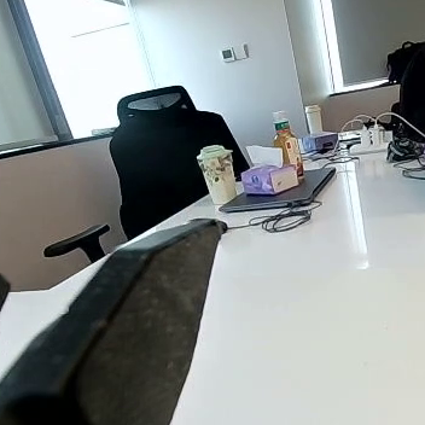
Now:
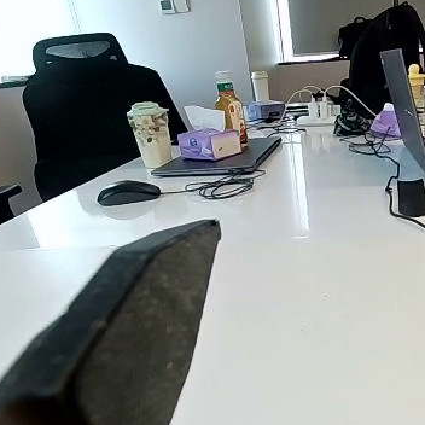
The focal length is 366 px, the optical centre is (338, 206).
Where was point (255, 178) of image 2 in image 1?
[312, 209]
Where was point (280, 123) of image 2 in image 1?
[334, 153]
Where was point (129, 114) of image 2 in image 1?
[199, 157]
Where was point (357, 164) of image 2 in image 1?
[413, 190]
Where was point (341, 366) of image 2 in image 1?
[405, 405]
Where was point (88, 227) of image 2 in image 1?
hidden
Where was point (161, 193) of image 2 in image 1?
[228, 228]
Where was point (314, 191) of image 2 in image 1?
[370, 220]
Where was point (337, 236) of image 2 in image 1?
[395, 266]
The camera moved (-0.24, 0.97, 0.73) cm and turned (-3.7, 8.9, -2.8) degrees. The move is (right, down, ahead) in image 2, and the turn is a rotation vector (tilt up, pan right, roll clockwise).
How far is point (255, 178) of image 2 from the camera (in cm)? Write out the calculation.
Match in image 1: (312, 209)
Lens distortion: small
Without the rotation = (312, 209) rotated by (3.7, -8.9, 2.8) degrees = (254, 182)
Disparity in y = 182 - 178 = 4 px, too small to triangulate
Depth by eye ≈ 77.7 cm
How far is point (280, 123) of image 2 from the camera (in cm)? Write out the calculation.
Match in image 1: (334, 153)
Lens distortion: small
Without the rotation = (334, 153) rotated by (3.7, -8.9, 2.8) degrees = (279, 126)
Disparity in y = 126 - 123 = 3 px, too small to triangulate
Depth by eye ≈ 135.5 cm
